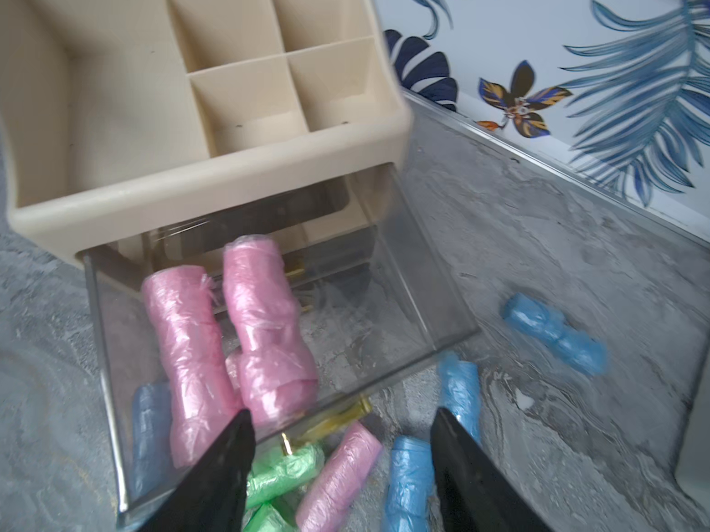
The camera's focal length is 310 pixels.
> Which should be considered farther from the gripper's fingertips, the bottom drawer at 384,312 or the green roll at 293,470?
The bottom drawer
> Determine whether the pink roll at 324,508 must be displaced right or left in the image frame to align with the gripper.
Right
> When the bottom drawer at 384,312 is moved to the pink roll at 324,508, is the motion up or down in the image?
Down
